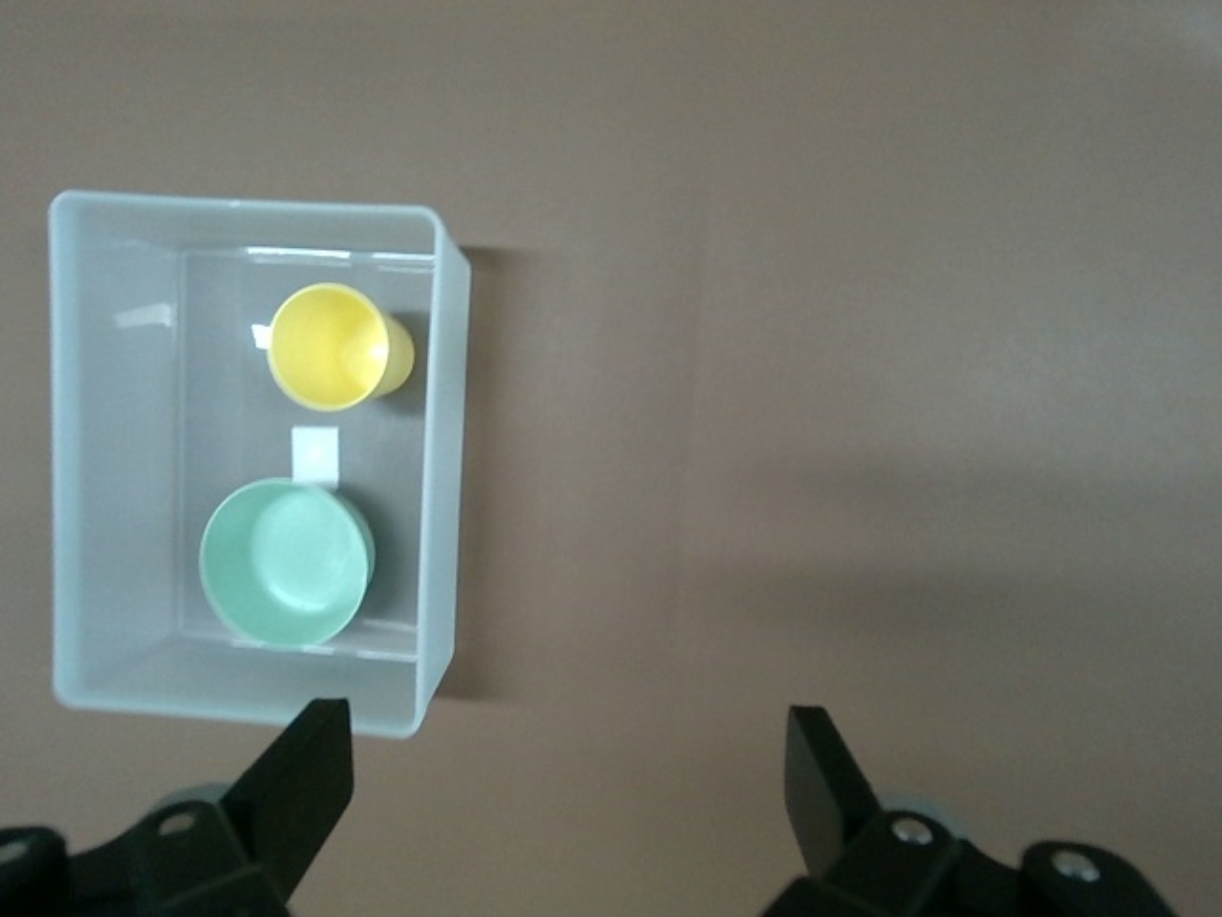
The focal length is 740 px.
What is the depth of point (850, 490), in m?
0.525
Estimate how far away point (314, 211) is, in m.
0.433
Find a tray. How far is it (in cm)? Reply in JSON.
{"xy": [115, 381], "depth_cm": 49.8}
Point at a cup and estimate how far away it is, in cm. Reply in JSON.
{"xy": [337, 348], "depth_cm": 52.7}
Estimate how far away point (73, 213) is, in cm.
44.8
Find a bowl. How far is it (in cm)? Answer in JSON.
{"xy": [287, 560], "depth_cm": 55.7}
